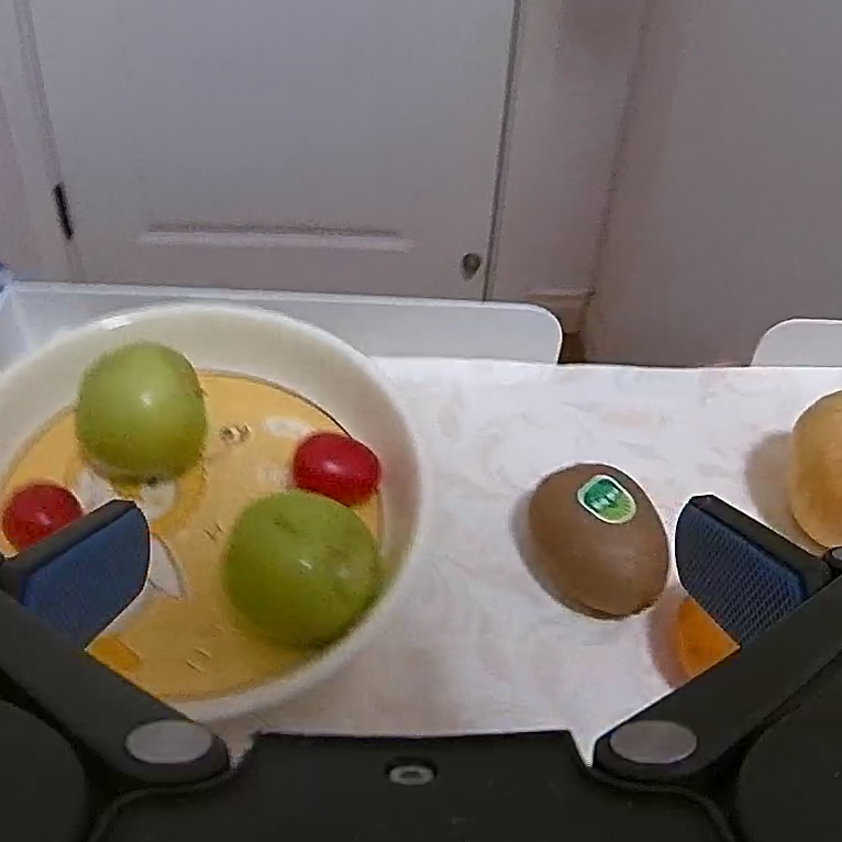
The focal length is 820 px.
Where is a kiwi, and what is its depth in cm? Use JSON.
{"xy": [597, 532], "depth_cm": 29.0}
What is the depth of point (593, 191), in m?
1.358
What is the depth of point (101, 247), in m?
1.428
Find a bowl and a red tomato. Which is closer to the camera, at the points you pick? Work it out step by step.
Bowl: pixel (261, 344), depth ≈ 37.1 cm
Red tomato: pixel (341, 468), depth ≈ 31.4 cm
Comparison: 31.4 < 37.1
Closer to the camera: red tomato
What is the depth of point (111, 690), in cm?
6.7
